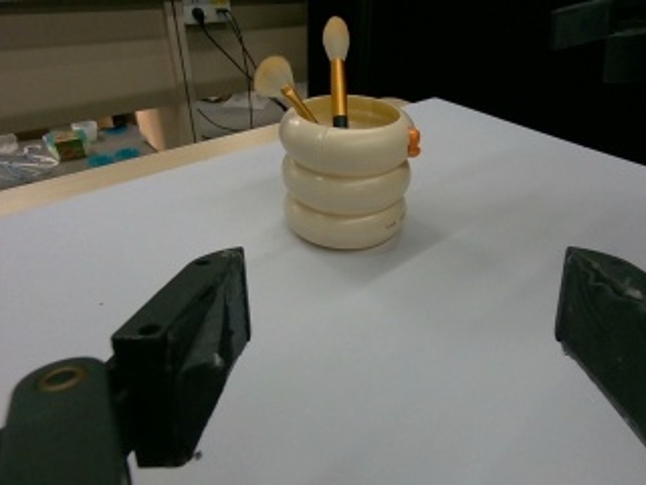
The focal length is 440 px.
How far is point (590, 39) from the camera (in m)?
0.283
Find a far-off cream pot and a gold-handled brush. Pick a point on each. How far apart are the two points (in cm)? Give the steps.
Far-off cream pot: at (346, 168), depth ≈ 30.2 cm
Gold-handled brush: at (273, 75), depth ≈ 30.3 cm
Gap in the image plane ≈ 8.2 cm
Depth gap = 30.3 − 30.2 = 0.1 cm
Distance = √(gap in the image plane² + depth gap²) = √(8.2² + 0.1²) = 8.2 cm
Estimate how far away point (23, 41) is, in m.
1.312
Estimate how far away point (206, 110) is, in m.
2.454
